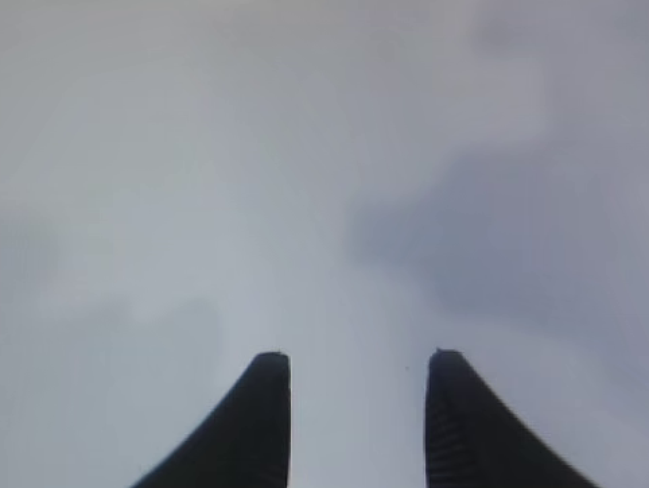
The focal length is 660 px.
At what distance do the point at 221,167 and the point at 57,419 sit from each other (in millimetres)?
117

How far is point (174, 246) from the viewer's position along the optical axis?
27.3 centimetres

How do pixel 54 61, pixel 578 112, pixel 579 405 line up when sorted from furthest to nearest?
pixel 54 61, pixel 578 112, pixel 579 405

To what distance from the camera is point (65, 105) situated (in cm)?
29.1

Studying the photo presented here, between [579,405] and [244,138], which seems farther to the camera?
[244,138]

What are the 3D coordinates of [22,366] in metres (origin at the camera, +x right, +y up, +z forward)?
(-0.120, -0.048, 0.270)

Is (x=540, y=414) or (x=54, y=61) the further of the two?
(x=54, y=61)

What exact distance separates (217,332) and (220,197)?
0.06 m

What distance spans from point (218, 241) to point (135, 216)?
0.122 feet

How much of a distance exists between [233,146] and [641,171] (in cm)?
16.5

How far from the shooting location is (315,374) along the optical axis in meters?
0.26

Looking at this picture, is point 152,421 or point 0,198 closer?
point 152,421

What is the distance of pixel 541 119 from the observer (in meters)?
0.27

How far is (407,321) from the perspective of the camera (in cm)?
25.7

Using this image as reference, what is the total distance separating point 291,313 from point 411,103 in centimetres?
10.0

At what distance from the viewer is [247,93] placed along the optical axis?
283 millimetres

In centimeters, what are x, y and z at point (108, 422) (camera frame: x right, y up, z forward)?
(-8.3, -6.9, 26.2)

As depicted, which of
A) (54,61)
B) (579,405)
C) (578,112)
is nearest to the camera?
(579,405)

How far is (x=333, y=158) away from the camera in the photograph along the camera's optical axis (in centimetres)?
27.4

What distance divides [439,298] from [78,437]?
149 mm

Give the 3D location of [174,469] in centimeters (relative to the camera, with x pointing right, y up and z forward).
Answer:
(-1.8, -2.7, 8.2)

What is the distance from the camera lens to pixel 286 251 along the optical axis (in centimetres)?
26.8

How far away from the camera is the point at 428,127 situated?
0.27 meters
